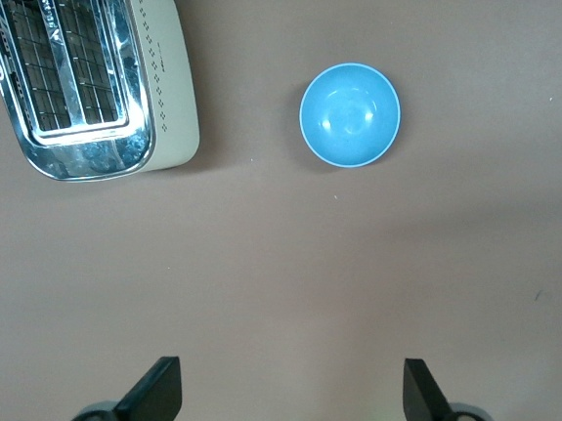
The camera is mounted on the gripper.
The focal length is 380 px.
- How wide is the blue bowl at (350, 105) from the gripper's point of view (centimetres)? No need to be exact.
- It measures about 14 centimetres.
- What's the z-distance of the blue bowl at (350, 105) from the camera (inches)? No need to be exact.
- It's roughly 22 inches from the lens.
